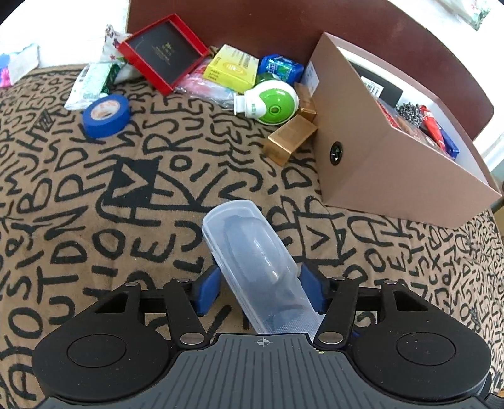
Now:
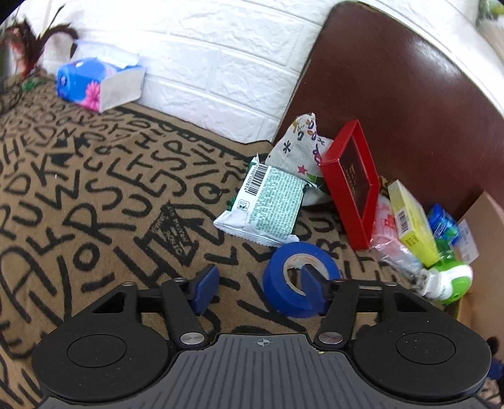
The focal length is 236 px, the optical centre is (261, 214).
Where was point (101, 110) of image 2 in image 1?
[12, 83]
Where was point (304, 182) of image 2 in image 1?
[112, 63]
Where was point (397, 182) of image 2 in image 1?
[223, 45]
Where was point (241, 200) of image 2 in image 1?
[75, 88]
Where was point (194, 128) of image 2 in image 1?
[70, 67]
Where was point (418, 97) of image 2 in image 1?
out of view
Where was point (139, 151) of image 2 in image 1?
[34, 93]
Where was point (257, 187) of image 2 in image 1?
[84, 77]
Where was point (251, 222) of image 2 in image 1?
[79, 96]
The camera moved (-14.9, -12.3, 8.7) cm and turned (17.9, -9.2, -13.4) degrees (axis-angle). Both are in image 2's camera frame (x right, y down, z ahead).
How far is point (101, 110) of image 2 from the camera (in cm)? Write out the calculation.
Same point in image 1: (12, 83)
Lens distortion: too large to triangulate
Depth ~ 26.0 cm
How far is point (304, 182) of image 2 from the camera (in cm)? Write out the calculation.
Same point in image 1: (112, 63)
Lens distortion: too large to triangulate
Depth ~ 20.4 cm
